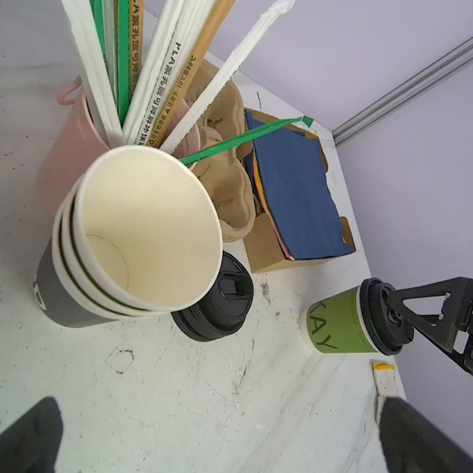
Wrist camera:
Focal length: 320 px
[INFO] vertical aim offset for the pink mug at (x=78, y=148), gripper frame: 40 millimetres up
[INFO] sideways move to the pink mug at (x=78, y=148): 101 millimetres to the left
[INFO] depth at the pink mug at (x=78, y=148): 217 millimetres
